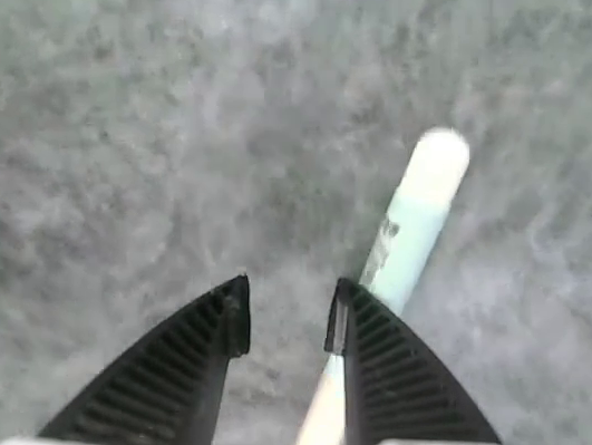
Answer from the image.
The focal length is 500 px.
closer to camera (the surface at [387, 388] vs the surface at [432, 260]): the surface at [387, 388]
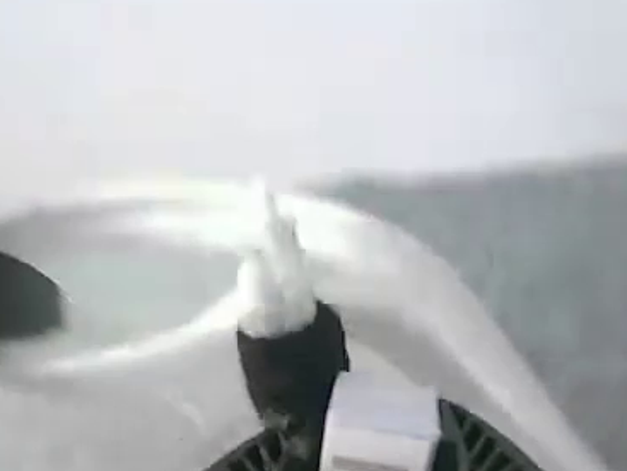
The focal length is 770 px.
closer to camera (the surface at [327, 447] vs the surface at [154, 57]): the surface at [327, 447]
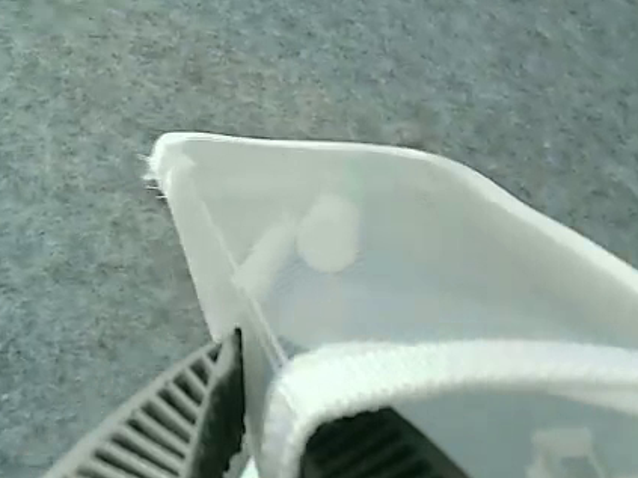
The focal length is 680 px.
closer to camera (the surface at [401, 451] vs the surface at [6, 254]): the surface at [401, 451]
